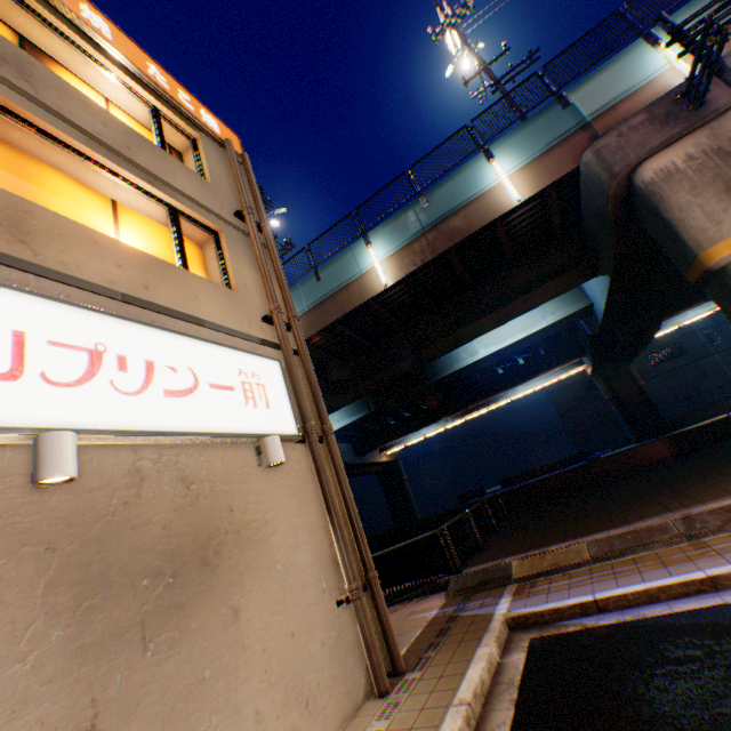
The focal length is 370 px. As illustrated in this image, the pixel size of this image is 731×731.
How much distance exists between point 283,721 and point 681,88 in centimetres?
1498

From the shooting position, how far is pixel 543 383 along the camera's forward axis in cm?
3403

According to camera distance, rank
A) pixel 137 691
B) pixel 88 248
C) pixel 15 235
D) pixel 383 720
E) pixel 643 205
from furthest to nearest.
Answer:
pixel 643 205, pixel 88 248, pixel 383 720, pixel 15 235, pixel 137 691

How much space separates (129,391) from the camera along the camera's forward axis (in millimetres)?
4020

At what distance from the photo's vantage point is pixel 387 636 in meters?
5.57

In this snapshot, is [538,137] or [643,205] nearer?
[643,205]

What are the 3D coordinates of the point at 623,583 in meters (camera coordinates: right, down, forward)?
(4.02, 3.40, 5.71)

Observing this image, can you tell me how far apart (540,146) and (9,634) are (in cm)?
1493

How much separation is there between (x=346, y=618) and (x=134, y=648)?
3.13m

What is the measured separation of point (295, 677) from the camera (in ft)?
14.2

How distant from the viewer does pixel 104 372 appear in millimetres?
3879

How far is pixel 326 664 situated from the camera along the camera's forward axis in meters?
4.79

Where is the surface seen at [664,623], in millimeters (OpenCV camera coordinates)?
(3808, 3284, 4660)

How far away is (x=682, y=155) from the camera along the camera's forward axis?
9.03 metres

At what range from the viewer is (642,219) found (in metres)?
10.2

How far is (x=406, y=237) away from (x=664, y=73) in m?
8.32

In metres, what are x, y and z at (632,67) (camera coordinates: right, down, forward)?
(7.75, -8.65, 10.62)

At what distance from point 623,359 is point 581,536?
78.5 feet

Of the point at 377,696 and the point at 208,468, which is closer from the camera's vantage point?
the point at 208,468

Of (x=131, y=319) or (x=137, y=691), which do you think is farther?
(x=131, y=319)

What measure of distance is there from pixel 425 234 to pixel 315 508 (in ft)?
34.0

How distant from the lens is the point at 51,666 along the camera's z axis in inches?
108

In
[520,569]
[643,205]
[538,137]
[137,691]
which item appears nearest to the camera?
[137,691]
